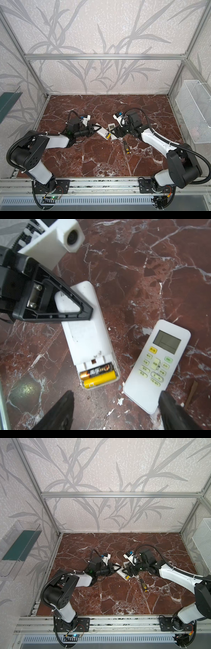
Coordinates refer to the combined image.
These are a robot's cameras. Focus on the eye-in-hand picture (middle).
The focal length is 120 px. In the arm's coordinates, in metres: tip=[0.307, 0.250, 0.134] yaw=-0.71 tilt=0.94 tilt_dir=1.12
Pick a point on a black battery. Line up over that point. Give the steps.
Black battery: at (98, 369)
Where the gripper would land: (137, 390)
Offset right in the picture ~ -0.036 m
Offset up in the picture ~ 0.025 m
Picture right, in the arm's axes = (cos(yaw), sin(yaw)) = (cos(-0.71), sin(-0.71)) = (0.758, -0.652)
Picture up, in the arm's axes = (-sin(yaw), cos(yaw)) = (0.652, 0.758)
Move = offset right * picture right + offset up * picture up = -0.036 * (0.758, -0.652) + 0.025 * (0.652, 0.758) = (-0.011, 0.042) m
New position = tip + move = (0.307, 0.250) + (-0.011, 0.042) = (0.296, 0.292) m
Length of the move = sqrt((-0.011)**2 + 0.042**2) = 0.043 m
Lined up to begin with (within 0.02 m)? 0.043 >= 0.02, so no
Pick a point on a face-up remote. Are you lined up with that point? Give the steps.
Face-up remote: at (156, 365)
Where the gripper would land: (137, 390)
Offset right in the picture ~ 0.032 m
Offset up in the picture ~ 0.033 m
Picture right, in the arm's axes = (cos(yaw), sin(yaw)) = (cos(-0.71), sin(-0.71)) = (0.758, -0.652)
Picture up, in the arm's axes = (-sin(yaw), cos(yaw)) = (0.652, 0.758)
Move = offset right * picture right + offset up * picture up = 0.032 * (0.758, -0.652) + 0.033 * (0.652, 0.758) = (0.046, 0.004) m
New position = tip + move = (0.307, 0.250) + (0.046, 0.004) = (0.353, 0.254) m
Length of the move = sqrt(0.046**2 + 0.004**2) = 0.046 m
Lined up (within 0.02 m)? 0.046 >= 0.02, so no
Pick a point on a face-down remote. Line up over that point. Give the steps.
Face-down remote: at (89, 337)
Where the gripper would land: (137, 390)
Offset right in the picture ~ -0.041 m
Offset up in the picture ~ 0.058 m
Picture right, in the arm's axes = (cos(yaw), sin(yaw)) = (cos(-0.71), sin(-0.71)) = (0.758, -0.652)
Picture up, in the arm's axes = (-sin(yaw), cos(yaw)) = (0.652, 0.758)
Move = offset right * picture right + offset up * picture up = -0.041 * (0.758, -0.652) + 0.058 * (0.652, 0.758) = (0.007, 0.071) m
New position = tip + move = (0.307, 0.250) + (0.007, 0.071) = (0.314, 0.321) m
Length of the move = sqrt(0.007**2 + 0.071**2) = 0.071 m
Lined up to begin with (within 0.02 m)? 0.071 >= 0.02, so no
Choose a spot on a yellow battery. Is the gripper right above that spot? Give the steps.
Yellow battery: at (100, 380)
Where the gripper would land: (137, 390)
Offset right in the picture ~ -0.034 m
Offset up in the picture ~ 0.013 m
Picture right, in the arm's axes = (cos(yaw), sin(yaw)) = (cos(-0.71), sin(-0.71)) = (0.758, -0.652)
Picture up, in the arm's axes = (-sin(yaw), cos(yaw)) = (0.652, 0.758)
Move = offset right * picture right + offset up * picture up = -0.034 * (0.758, -0.652) + 0.013 * (0.652, 0.758) = (-0.017, 0.032) m
New position = tip + move = (0.307, 0.250) + (-0.017, 0.032) = (0.290, 0.282) m
Length of the move = sqrt((-0.017)**2 + 0.032**2) = 0.036 m
Lined up (within 0.02 m)? 0.036 >= 0.02, so no
